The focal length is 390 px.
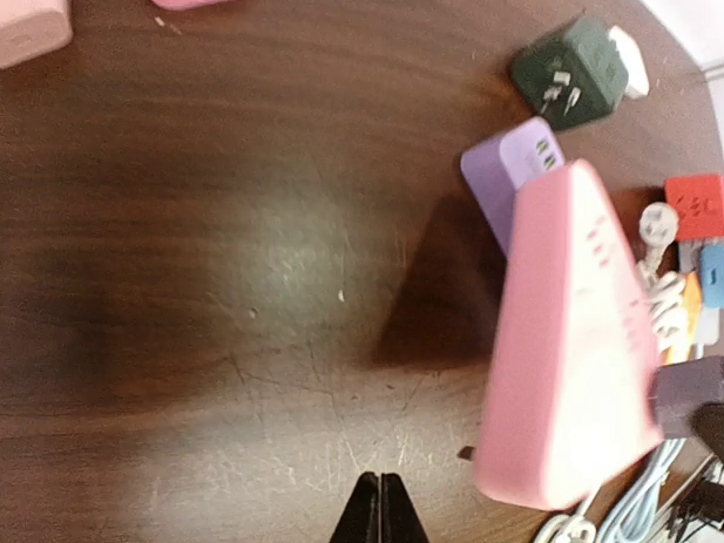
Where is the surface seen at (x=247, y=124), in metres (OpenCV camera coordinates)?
(-0.049, -0.063, 0.156)

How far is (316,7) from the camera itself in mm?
171

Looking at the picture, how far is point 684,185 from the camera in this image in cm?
27.3

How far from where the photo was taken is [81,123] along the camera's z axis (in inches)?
4.96

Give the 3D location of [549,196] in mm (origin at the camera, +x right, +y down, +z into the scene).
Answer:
(72, -29, 138)

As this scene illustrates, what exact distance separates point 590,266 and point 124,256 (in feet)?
0.574

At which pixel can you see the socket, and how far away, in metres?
(573, 355), 0.108 metres

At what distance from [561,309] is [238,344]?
12.1 cm

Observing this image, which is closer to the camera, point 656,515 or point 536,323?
point 536,323

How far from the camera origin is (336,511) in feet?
0.544

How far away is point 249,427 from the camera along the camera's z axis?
15.2 cm

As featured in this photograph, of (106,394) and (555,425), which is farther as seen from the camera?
(106,394)

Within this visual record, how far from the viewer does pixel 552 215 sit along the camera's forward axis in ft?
0.435

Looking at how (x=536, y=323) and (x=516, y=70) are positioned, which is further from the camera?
(x=516, y=70)

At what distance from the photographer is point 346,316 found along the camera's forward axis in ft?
0.566

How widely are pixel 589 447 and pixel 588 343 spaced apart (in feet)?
0.114

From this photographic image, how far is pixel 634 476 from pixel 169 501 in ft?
1.332

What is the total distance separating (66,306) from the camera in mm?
123
